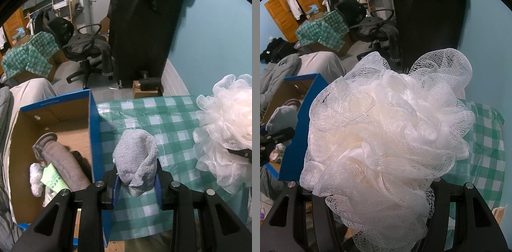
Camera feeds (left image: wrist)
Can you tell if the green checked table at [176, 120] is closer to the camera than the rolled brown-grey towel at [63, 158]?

No.

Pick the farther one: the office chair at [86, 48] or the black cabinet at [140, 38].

The office chair.

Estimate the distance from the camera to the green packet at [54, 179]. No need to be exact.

About 20 centimeters.

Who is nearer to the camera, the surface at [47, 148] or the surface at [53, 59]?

The surface at [47, 148].

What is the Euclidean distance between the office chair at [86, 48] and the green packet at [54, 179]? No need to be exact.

About 105 centimeters.

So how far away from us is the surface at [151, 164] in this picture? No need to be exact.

About 9 centimeters.

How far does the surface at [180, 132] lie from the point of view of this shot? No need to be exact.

About 32 centimeters.

